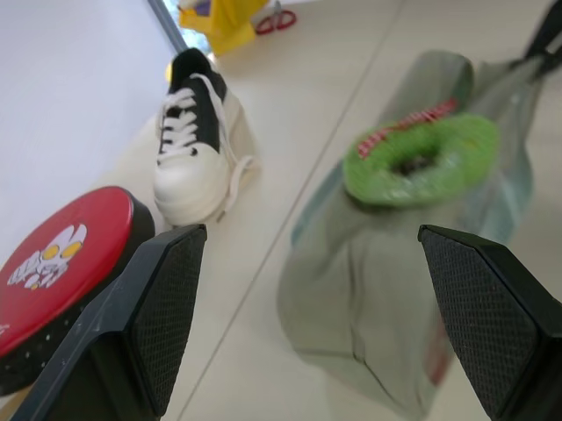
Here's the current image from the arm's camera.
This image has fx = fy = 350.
How much is the distance from pixel column 453, row 282 to the keychain near column 421, row 162? I need it in inches. A rough figure will do. Leave out the unit. 4
Does pixel column 17, row 359 fall at a range of less than 7 inches from the camera? (Y/N) N.
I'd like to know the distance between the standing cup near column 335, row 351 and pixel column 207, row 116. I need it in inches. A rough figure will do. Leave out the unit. Standing cup not found.
Is pixel column 172, row 370 farther from the camera than pixel column 16, row 346, or is it the other way around? pixel column 16, row 346
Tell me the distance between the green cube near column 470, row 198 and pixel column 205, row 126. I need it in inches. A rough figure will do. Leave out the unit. Not in frame.
